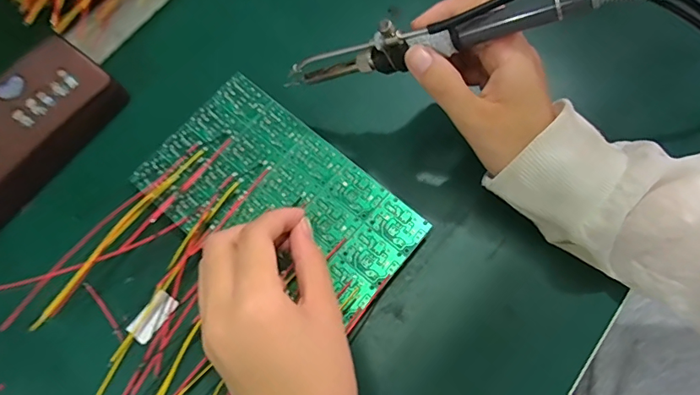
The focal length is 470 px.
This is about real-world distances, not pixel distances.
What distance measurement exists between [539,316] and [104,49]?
368 millimetres

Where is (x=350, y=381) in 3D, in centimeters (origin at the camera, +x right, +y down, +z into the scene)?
(0.1, 9.1, 23.8)

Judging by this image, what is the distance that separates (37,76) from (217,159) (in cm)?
13.2

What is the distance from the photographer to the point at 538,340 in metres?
0.285

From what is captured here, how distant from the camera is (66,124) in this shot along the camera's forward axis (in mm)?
333

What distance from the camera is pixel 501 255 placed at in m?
0.298

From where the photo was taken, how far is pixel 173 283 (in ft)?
1.005

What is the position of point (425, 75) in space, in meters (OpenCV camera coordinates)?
(0.041, -0.065, 0.250)

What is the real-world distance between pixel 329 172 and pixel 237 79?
9.6 cm

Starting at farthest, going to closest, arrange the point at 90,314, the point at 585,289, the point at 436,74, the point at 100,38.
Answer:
the point at 100,38
the point at 90,314
the point at 585,289
the point at 436,74

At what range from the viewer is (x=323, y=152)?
1.033ft

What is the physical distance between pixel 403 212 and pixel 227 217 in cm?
11.2

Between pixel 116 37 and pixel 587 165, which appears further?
pixel 116 37

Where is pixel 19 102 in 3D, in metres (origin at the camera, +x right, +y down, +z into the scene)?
(-0.213, -0.062, 0.324)

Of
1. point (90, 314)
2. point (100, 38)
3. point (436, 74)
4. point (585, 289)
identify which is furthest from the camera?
point (100, 38)

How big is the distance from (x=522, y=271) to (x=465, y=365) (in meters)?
0.068

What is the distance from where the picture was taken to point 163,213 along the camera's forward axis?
31.5 cm

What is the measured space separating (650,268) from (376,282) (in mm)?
156

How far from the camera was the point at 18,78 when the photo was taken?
1.085 feet

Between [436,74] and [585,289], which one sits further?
[585,289]

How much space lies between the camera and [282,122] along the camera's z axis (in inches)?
12.77

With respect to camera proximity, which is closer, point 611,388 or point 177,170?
point 177,170

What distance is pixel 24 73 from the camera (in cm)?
33.2
